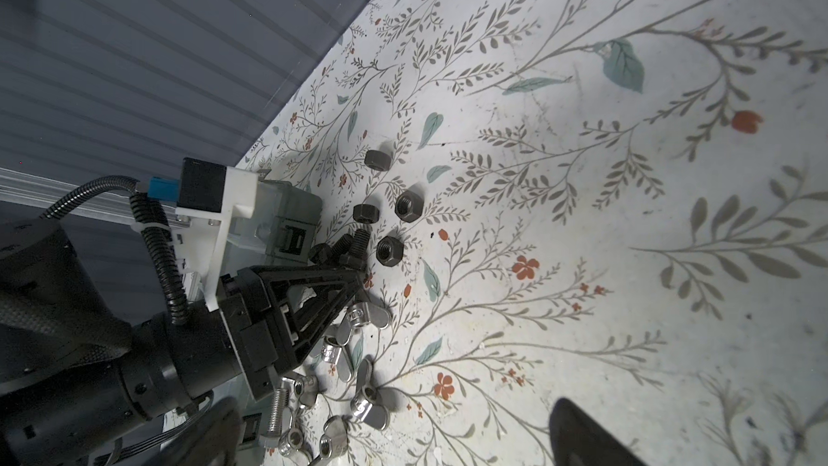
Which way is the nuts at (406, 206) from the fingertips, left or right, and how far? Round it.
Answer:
Right by 1 cm
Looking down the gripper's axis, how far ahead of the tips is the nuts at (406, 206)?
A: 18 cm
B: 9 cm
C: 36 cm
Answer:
A
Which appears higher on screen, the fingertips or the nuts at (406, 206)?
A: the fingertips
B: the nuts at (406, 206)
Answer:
B
